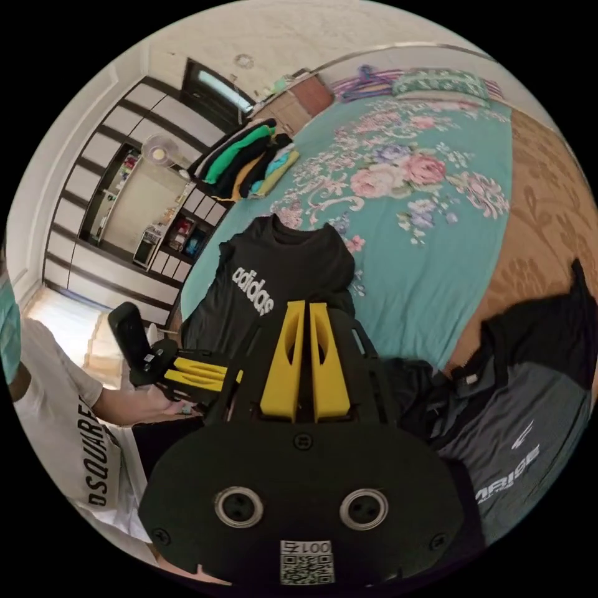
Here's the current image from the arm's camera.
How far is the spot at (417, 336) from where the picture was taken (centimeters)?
about 24 centimeters
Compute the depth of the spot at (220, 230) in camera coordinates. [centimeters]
about 97 centimeters
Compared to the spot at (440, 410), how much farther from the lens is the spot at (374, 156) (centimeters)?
about 24 centimeters
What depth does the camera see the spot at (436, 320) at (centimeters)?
about 23 centimeters
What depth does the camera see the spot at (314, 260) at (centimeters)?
about 41 centimeters
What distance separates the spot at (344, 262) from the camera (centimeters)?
about 36 centimeters
